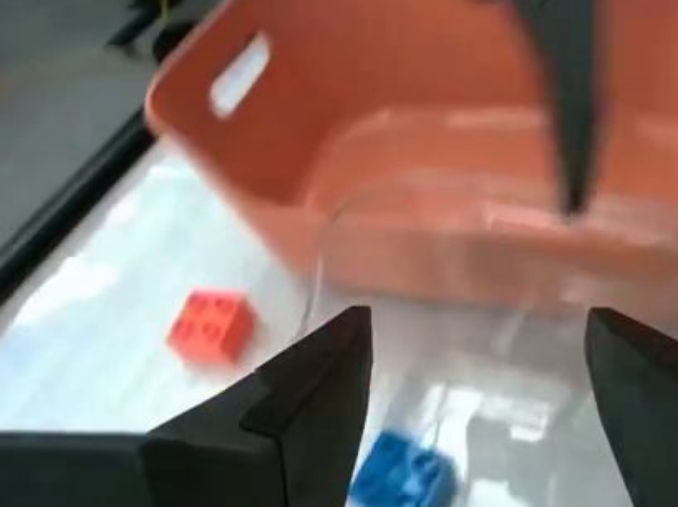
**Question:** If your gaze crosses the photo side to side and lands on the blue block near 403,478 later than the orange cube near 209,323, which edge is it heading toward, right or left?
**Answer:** right

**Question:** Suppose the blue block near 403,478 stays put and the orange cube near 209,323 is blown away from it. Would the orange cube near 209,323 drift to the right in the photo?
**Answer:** no

